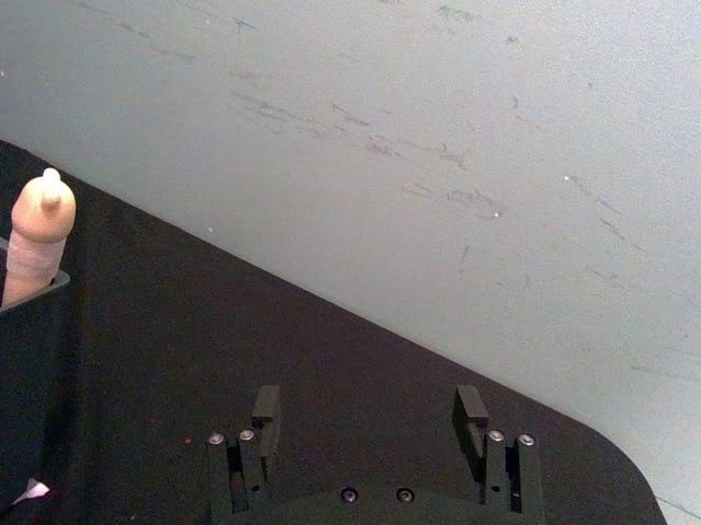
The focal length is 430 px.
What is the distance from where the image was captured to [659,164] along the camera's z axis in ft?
1.100

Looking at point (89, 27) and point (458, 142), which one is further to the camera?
point (89, 27)

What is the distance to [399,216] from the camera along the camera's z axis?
1.339 feet

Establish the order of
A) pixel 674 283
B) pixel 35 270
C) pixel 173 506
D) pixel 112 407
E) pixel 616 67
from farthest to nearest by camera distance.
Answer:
pixel 674 283 → pixel 616 67 → pixel 112 407 → pixel 173 506 → pixel 35 270

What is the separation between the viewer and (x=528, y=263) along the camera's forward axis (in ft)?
1.283

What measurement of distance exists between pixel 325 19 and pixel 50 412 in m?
0.353

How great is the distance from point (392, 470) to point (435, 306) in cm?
17.5

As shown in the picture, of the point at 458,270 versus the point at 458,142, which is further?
the point at 458,270

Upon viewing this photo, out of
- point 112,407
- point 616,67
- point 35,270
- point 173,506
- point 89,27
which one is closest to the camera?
point 35,270

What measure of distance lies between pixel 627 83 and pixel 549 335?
224 millimetres

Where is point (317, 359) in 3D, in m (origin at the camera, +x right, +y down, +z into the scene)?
(-0.026, 0.082, 0.364)

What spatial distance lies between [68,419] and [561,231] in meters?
0.388

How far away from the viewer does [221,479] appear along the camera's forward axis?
0.119 meters

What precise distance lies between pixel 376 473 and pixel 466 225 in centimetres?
22.3

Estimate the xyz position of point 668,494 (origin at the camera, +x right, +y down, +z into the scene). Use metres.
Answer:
(0.328, 0.238, 0.438)

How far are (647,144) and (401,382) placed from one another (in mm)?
275

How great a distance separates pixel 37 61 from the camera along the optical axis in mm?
457

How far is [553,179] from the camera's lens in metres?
0.361

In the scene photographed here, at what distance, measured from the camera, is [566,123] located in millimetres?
343

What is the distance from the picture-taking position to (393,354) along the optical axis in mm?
405

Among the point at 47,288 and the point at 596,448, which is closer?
the point at 47,288

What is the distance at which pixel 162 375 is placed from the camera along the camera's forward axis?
296 mm

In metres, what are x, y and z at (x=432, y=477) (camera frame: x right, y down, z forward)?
(0.060, 0.154, 0.307)
